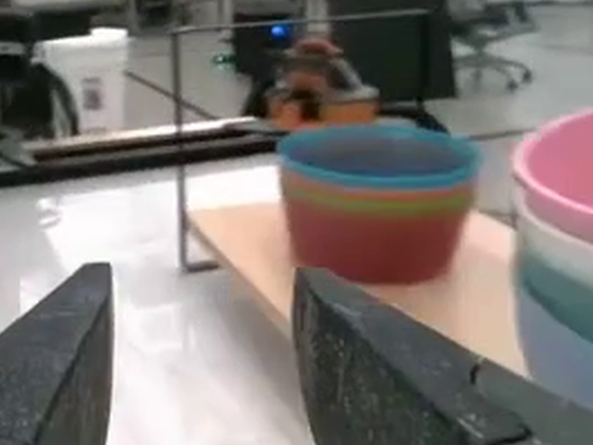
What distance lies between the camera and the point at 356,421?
85 mm

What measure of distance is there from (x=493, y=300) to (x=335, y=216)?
95 millimetres

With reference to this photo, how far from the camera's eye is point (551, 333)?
0.881 feet

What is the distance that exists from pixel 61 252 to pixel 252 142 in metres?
0.351

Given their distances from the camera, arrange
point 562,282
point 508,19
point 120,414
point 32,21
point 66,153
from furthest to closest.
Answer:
point 508,19
point 66,153
point 32,21
point 120,414
point 562,282

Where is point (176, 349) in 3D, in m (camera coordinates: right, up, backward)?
(-0.075, -0.078, -0.450)

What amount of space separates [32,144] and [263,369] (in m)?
0.481

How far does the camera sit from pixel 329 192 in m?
0.429

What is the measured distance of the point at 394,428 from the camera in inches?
3.01

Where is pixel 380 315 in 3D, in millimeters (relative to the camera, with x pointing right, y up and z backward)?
(9, -11, -90)

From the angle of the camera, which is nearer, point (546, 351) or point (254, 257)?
point (546, 351)

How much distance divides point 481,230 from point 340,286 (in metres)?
0.448

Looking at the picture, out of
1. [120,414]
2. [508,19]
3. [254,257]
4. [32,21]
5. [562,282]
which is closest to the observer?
[562,282]

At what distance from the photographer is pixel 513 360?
37.4 cm

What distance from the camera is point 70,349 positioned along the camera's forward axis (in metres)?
0.075

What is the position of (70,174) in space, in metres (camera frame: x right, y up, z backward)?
(-0.244, 0.051, -0.759)

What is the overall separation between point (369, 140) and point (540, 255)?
0.841 feet

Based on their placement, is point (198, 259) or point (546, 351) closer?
point (546, 351)

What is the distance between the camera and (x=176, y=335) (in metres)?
0.464

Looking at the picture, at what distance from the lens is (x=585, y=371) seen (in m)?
0.260

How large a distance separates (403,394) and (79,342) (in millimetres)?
33

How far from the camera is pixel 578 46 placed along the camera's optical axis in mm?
4122

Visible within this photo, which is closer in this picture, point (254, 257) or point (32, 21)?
point (254, 257)
